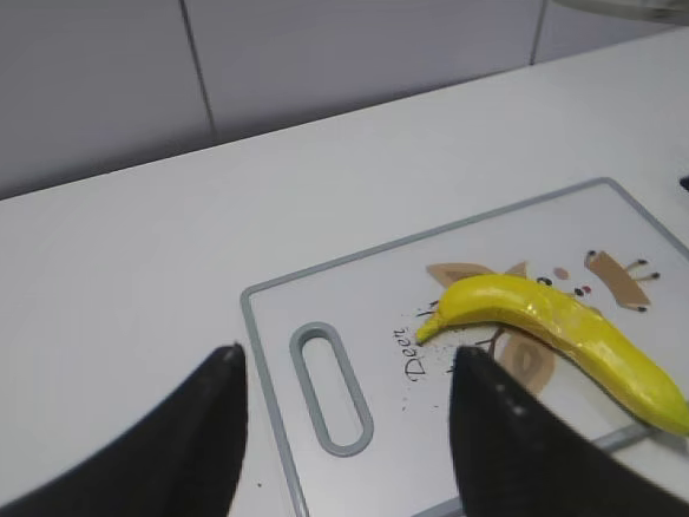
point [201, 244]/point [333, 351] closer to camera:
point [333, 351]
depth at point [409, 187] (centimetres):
56.8
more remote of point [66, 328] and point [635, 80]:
point [635, 80]
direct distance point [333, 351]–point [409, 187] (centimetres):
19.7
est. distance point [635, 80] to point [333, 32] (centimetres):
33.8
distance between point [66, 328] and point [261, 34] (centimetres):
33.7
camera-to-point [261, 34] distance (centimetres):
58.5
